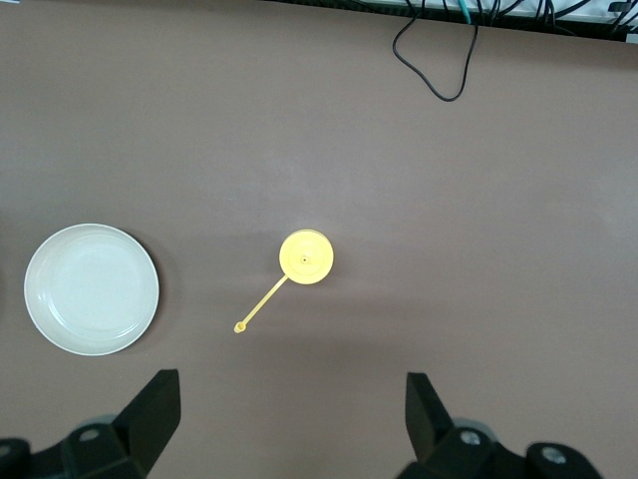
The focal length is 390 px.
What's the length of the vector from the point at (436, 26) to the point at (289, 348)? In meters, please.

0.555 meters

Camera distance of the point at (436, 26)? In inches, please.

23.6 inches

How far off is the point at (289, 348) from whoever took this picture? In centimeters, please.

60.5 centimeters

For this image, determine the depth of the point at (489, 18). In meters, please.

0.616 meters

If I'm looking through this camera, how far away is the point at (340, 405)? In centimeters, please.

61.0 centimeters

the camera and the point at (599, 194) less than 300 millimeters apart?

no

